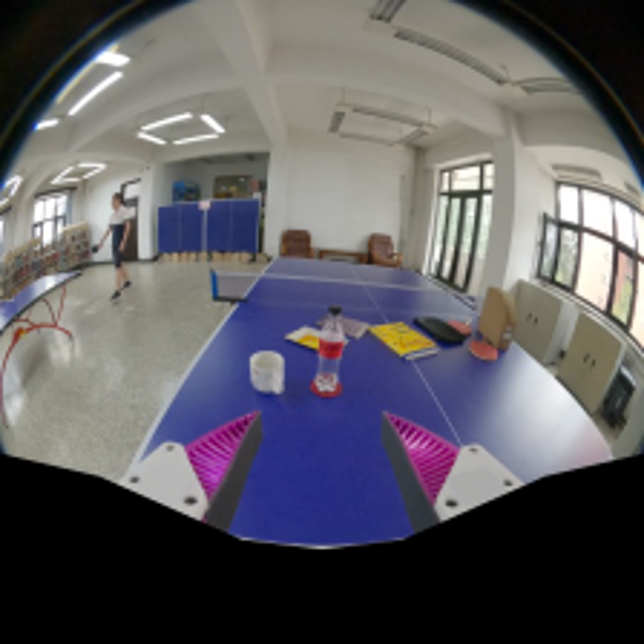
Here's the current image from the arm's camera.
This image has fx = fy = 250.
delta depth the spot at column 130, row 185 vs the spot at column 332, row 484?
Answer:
It's 4.90 m deeper.
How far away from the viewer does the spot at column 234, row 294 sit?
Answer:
It's roughly 1.35 m from the lens.
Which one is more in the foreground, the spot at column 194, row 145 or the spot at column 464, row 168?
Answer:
The spot at column 464, row 168 is closer to the camera.
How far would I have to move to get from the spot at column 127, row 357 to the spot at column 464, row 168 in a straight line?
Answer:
I get 6.61 m.
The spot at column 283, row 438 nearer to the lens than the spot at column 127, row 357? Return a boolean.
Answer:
true
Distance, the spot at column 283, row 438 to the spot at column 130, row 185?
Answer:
I'd say 9.09 m.
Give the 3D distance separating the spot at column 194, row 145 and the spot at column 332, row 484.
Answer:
Looks like 7.81 m.
